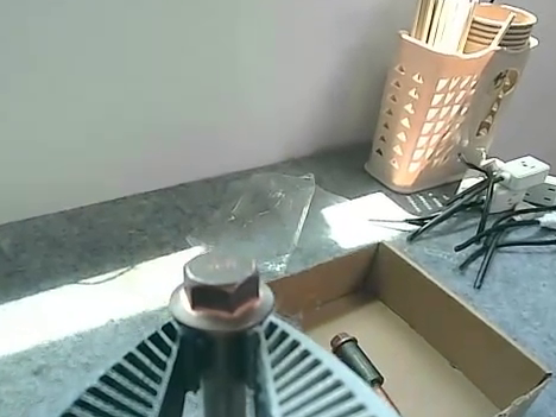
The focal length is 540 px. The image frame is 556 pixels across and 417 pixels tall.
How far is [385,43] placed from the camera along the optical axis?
63.4 cm

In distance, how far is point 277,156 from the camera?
63.0 centimetres

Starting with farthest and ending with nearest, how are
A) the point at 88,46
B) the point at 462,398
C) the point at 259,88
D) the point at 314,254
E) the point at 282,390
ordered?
1. the point at 259,88
2. the point at 314,254
3. the point at 88,46
4. the point at 462,398
5. the point at 282,390

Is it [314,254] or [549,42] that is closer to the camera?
[314,254]

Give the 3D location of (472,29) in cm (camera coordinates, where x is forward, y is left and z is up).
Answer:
(56.9, -19.5, 18.0)

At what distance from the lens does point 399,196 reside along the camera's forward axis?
0.608 m

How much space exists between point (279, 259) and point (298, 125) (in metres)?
0.203

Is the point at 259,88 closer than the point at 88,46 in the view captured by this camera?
No

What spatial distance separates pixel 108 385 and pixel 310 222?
442mm

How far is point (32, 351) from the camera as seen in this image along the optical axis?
0.356 m

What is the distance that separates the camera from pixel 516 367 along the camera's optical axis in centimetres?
36.0

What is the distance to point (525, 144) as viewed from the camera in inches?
36.38

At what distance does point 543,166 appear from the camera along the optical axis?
0.599 m

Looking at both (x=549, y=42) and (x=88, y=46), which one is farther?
(x=549, y=42)

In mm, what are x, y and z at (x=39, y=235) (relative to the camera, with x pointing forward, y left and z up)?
(461, 211, -24)

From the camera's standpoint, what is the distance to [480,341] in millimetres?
379

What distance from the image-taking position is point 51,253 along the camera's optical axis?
44.4cm

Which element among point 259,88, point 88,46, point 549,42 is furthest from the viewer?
point 549,42

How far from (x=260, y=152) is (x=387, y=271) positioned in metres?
0.235

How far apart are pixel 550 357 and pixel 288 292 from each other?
8.35 inches

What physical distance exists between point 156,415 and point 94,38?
1.322 ft

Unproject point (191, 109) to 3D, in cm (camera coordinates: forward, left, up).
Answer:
(52.5, 8.4, 9.7)

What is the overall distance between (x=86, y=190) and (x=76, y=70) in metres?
0.117
